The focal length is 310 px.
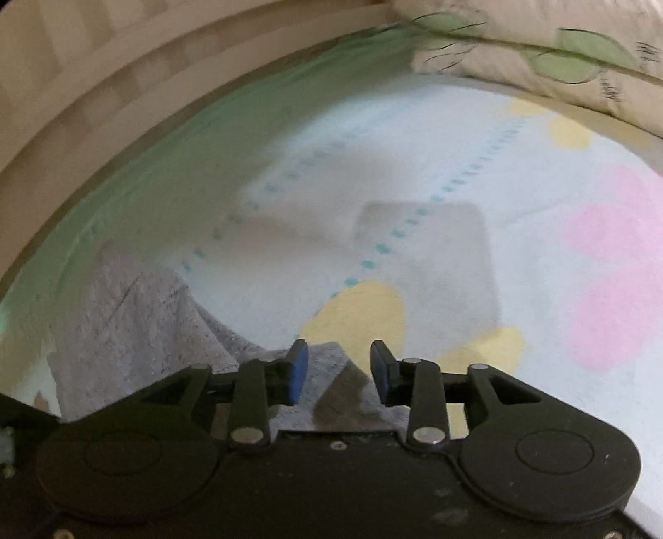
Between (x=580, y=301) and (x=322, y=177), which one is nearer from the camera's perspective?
(x=580, y=301)

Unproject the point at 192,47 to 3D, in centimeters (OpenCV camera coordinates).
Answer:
(-28.6, -44.9, 42.8)

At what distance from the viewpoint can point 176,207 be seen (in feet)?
1.07

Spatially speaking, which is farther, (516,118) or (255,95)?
(255,95)

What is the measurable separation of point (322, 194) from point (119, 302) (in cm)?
20.0

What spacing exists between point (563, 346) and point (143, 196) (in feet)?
1.68

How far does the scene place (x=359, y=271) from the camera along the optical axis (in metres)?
0.20

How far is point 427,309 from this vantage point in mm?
176

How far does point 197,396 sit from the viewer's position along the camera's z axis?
0.227 ft

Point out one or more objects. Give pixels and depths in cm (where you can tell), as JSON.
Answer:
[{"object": "pale bedsheet", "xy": [435, 137], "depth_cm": 29.3}, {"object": "cream pillow", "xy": [560, 46]}]

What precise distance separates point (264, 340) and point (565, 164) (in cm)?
31.1

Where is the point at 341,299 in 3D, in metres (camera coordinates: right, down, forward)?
(0.002, 0.014, 0.194)

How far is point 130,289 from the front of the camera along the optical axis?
0.21 metres

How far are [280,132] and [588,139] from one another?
1.306 ft

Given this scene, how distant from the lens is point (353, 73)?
50.1 cm

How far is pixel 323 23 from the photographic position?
0.57 meters

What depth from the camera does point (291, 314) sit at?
196mm
